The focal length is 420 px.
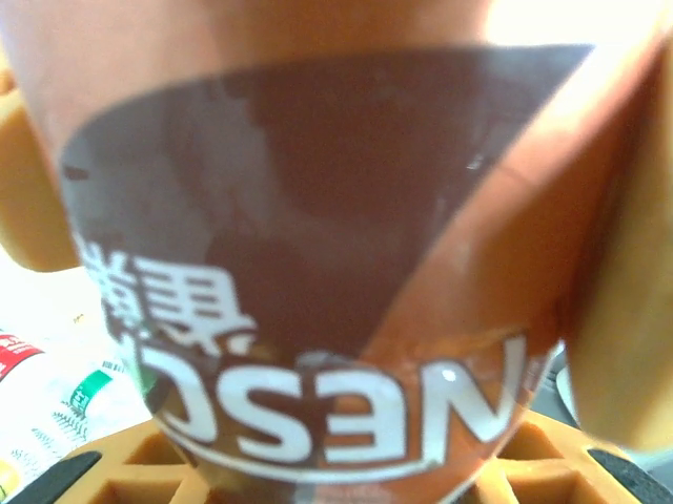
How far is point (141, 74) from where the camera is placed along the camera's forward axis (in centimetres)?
4.0

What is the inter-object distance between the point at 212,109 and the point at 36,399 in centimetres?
39.7

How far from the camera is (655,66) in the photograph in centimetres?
3.9

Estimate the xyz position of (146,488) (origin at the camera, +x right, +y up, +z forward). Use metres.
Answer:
(-0.027, -0.034, 0.059)

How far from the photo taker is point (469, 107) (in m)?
0.040

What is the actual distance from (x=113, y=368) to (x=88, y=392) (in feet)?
0.110

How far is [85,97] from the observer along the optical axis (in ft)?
0.140

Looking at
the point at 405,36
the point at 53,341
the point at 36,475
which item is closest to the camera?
the point at 405,36

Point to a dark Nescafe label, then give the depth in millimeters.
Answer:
(315, 263), 44 millimeters

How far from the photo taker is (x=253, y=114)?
40 mm

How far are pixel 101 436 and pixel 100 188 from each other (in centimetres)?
40.2

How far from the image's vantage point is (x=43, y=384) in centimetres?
33.7

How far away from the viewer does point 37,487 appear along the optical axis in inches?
2.19

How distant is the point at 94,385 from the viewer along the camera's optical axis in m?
0.372

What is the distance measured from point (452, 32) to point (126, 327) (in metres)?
0.051

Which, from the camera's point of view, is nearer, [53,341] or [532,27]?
[532,27]

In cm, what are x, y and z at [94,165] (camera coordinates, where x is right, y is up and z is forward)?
(-2.6, 1.0, 4.5)

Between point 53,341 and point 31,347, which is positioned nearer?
point 31,347
